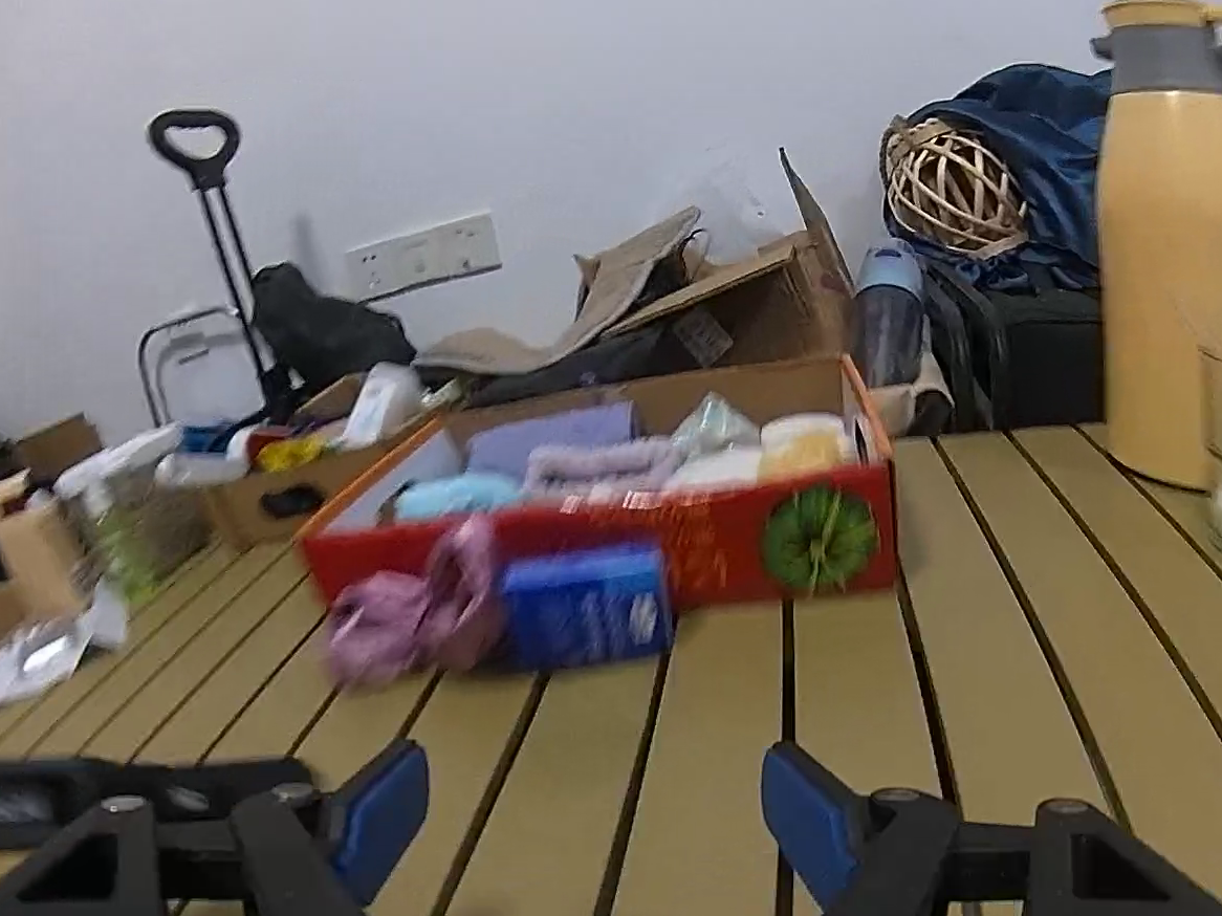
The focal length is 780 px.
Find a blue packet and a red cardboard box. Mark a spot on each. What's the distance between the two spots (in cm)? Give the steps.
Blue packet: at (585, 618), depth ≈ 35.3 cm
Red cardboard box: at (805, 540), depth ≈ 35.5 cm
Difference in the image plane ≈ 10.8 cm
Depth difference = 35.5 − 35.3 = 0.2 cm
Total distance = √(difference in the image plane² + depth difference²) = √(10.8² + 0.2²) = 10.8 cm
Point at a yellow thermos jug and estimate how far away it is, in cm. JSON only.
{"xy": [1182, 267], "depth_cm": 32.3}
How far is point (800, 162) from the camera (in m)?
0.94
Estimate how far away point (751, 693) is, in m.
0.32
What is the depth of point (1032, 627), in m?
0.32
